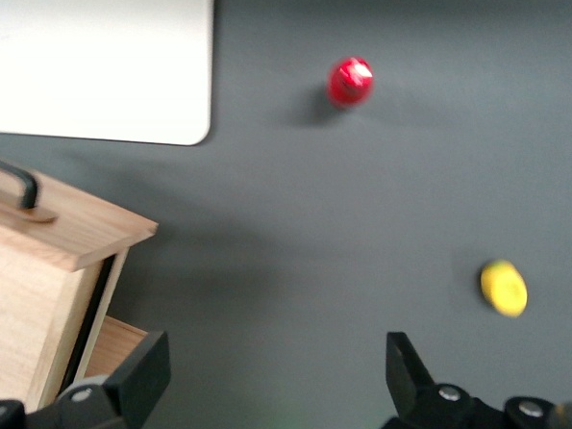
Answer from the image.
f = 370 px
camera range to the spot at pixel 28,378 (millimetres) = 428
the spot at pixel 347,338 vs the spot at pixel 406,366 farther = spot at pixel 347,338
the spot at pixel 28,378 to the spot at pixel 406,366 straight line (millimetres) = 479
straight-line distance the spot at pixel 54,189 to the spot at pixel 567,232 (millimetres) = 717
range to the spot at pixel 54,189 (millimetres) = 396
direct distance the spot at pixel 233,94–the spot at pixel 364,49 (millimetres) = 207
